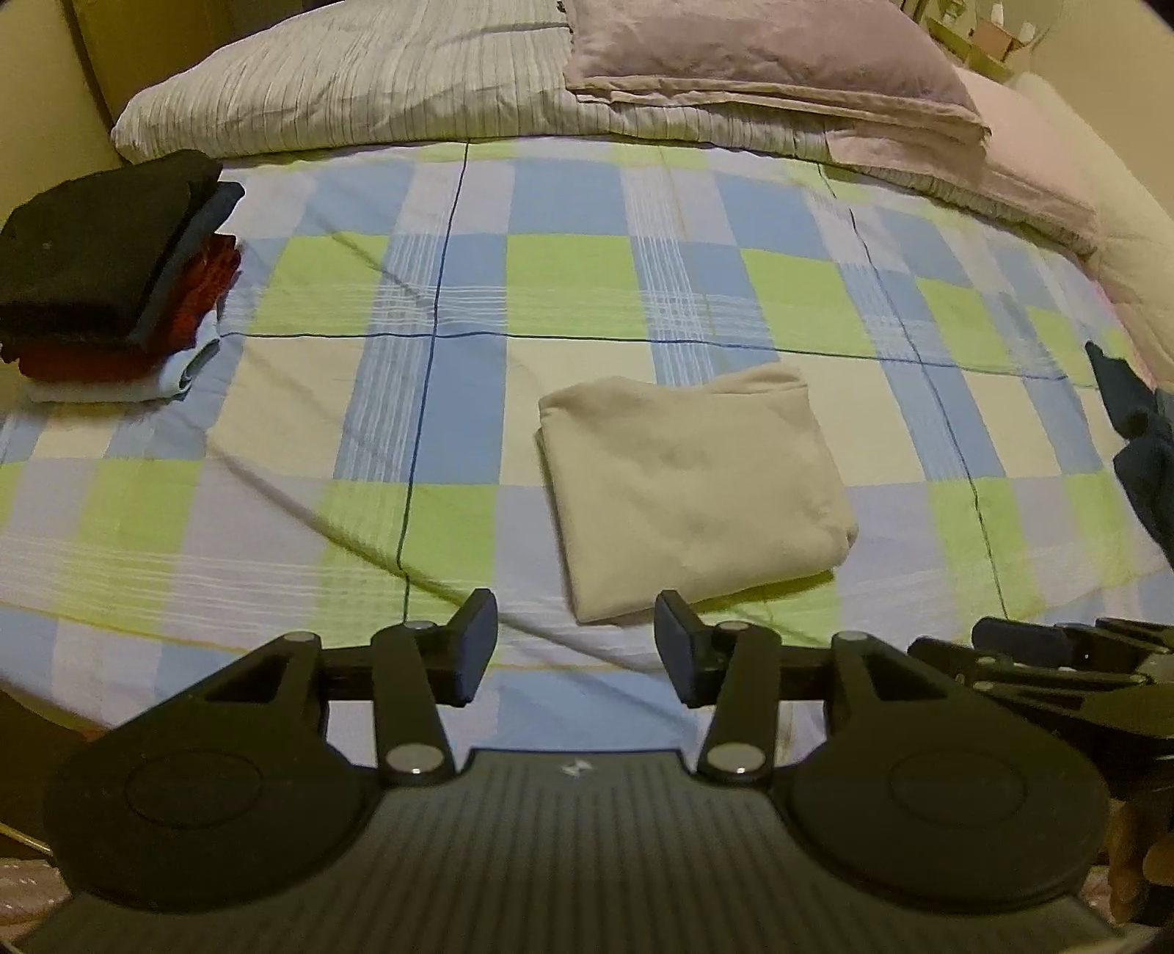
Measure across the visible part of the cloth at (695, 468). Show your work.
True size: about 17.1 cm
Opposite edges: (680, 388), (720, 595)
Size in pixels = sqrt((720 - 680)^2 + (595 - 388)^2) = 211 px
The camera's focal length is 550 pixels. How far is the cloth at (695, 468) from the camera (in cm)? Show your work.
Depth = focal length * true size / size in pixels = 550 * 17.1 / 211 = 44.6 cm
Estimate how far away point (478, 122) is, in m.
0.68
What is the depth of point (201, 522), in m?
0.40
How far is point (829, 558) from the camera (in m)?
0.41
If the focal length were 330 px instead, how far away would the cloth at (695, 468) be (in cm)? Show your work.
Depth = focal length * true size / size in pixels = 330 * 17.1 / 211 = 26.7 cm
